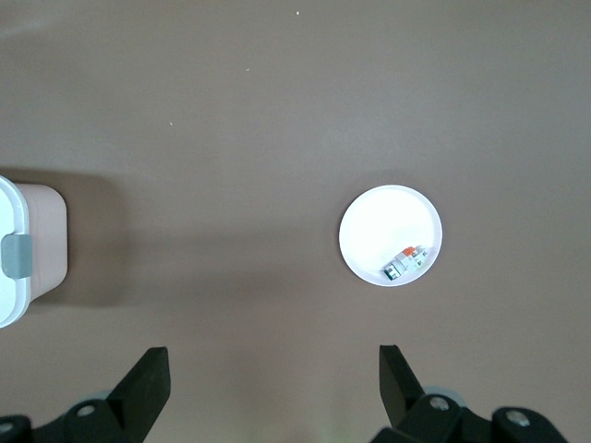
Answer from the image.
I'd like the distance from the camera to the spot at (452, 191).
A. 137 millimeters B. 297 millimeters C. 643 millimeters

C. 643 millimeters

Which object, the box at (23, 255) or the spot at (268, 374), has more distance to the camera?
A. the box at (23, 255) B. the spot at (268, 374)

B. the spot at (268, 374)

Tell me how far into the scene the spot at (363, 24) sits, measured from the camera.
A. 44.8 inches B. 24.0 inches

B. 24.0 inches

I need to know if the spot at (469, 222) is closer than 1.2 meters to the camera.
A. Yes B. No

A. Yes

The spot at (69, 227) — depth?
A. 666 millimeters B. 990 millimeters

A. 666 millimeters

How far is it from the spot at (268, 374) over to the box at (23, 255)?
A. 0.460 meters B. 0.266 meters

A. 0.460 meters

